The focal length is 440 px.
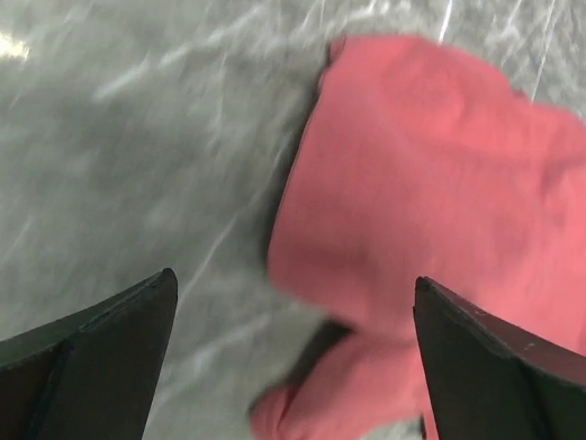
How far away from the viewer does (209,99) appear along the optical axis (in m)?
0.193

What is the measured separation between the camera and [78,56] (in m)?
0.164

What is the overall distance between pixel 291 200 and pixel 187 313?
2.88 inches

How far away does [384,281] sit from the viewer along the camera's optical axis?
0.676 ft

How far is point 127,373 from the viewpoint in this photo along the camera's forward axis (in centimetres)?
11.2

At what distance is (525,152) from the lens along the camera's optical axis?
23.9 cm

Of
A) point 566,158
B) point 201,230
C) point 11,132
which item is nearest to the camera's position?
point 11,132

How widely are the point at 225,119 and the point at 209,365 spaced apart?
0.399 ft

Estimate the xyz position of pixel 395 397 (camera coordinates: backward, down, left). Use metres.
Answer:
(-0.227, 0.094, -0.054)

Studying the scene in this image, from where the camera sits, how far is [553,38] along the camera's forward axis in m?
0.311

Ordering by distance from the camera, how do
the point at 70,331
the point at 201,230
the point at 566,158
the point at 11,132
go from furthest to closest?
the point at 566,158 > the point at 201,230 > the point at 11,132 > the point at 70,331

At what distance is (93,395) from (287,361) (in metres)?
0.165

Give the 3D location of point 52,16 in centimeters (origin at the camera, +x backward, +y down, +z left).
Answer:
(-15.7, -7.1, 8.4)

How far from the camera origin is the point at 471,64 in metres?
0.239

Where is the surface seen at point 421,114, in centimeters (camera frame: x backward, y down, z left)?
(-22.2, -5.4, -6.5)

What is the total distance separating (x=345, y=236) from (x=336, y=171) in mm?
31

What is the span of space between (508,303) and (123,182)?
194mm

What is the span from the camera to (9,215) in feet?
0.538

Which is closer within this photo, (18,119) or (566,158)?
(18,119)

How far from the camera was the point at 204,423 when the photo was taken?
0.230m

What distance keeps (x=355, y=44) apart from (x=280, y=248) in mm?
105

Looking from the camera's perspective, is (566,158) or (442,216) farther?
(566,158)

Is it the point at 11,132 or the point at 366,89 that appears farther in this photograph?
the point at 366,89
